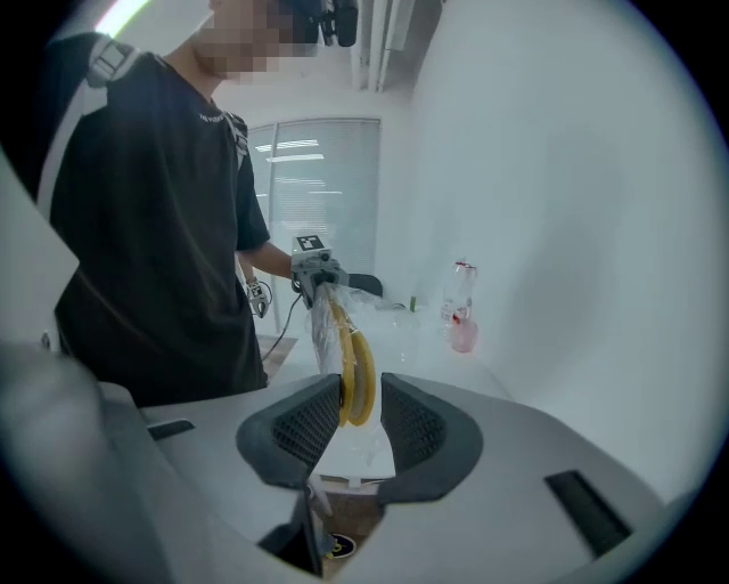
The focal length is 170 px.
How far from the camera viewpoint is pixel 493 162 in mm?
385

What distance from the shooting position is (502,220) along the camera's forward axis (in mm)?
388

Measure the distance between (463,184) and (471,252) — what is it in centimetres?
29.5

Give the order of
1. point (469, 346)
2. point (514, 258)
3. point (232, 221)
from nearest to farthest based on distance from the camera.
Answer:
point (232, 221) < point (514, 258) < point (469, 346)

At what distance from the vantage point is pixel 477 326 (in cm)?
50.2

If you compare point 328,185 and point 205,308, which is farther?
point 328,185

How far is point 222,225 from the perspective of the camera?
207 millimetres

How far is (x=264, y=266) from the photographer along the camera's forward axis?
413 mm

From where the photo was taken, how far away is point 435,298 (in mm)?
822

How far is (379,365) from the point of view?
18.68 inches

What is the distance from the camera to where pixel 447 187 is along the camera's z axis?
70.5 cm

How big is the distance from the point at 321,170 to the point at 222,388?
1857mm

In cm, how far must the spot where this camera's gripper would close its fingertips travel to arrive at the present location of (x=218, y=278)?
20.7

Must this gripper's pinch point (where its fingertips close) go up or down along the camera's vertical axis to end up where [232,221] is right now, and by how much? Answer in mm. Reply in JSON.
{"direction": "up", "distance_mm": 163}

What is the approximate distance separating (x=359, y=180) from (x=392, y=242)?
2.238 feet

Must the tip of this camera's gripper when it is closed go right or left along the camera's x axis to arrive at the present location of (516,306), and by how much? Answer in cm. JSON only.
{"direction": "right", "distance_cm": 39.7}

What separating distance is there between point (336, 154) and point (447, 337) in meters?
1.811

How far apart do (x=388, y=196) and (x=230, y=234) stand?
1558mm

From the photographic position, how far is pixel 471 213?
542 mm

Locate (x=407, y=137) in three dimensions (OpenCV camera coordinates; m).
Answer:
(0.411, -1.380, 1.233)

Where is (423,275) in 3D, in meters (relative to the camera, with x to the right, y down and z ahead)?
(0.370, -0.085, 1.001)

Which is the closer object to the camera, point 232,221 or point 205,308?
point 205,308

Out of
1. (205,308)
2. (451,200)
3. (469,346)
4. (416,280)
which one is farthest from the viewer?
(416,280)

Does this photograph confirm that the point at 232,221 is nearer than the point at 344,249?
Yes

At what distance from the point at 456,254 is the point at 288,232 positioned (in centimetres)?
158.4

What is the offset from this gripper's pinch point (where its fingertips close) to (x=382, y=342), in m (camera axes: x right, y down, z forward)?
(0.079, 0.136, 0.486)

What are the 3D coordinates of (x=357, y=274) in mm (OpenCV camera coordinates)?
(-48, -153, 1711)
